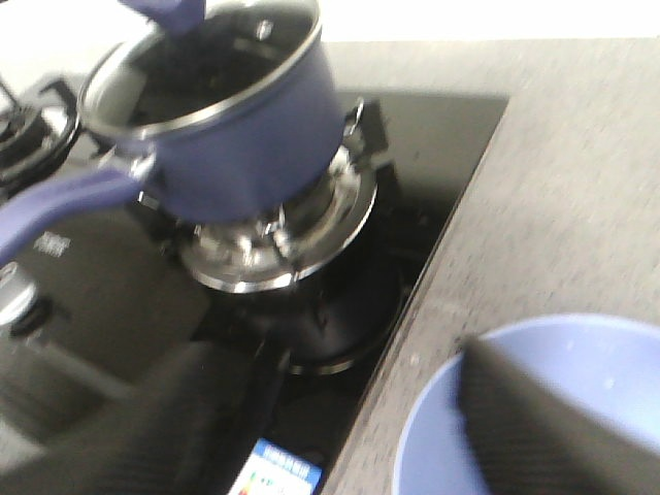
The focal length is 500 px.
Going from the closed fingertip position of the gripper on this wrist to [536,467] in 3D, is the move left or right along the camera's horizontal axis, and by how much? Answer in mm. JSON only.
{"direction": "right", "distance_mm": 29}

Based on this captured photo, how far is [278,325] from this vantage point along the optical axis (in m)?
0.355

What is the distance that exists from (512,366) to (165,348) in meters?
0.322

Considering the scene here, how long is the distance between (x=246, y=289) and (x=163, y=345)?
2.90 inches

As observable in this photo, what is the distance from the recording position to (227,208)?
13.06 inches

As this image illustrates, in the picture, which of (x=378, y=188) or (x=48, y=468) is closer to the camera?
(x=48, y=468)

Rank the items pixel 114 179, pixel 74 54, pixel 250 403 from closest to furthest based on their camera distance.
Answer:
pixel 114 179
pixel 250 403
pixel 74 54

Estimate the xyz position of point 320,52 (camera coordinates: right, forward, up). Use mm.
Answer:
(-9, 313, 114)

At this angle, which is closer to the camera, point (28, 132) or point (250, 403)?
point (250, 403)

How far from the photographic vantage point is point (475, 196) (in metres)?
0.389

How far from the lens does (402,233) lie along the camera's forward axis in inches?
14.93

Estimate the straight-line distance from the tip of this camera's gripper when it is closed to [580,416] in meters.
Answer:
0.053

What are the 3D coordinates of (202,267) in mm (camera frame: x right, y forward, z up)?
(-104, 401, -24)

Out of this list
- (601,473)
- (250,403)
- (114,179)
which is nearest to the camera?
(601,473)

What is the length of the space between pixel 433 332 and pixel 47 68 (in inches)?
32.28

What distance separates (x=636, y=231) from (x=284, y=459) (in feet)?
0.858

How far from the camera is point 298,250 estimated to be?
38.1cm

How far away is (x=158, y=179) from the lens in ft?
1.054

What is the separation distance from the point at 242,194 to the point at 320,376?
0.126 meters

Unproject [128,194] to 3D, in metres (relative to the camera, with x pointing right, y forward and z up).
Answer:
(-0.118, 0.290, 0.024)

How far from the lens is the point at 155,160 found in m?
0.302

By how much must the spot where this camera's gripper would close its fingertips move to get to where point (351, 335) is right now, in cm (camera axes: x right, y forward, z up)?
(1.1, 21.6, -3.4)

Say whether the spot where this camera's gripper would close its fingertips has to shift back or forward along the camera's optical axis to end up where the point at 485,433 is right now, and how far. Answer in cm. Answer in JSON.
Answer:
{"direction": "back", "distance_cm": 2.2}

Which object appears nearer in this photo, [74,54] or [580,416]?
[580,416]

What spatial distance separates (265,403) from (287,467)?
0.043 m

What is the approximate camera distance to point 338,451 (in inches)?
11.30

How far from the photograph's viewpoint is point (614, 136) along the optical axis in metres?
0.388
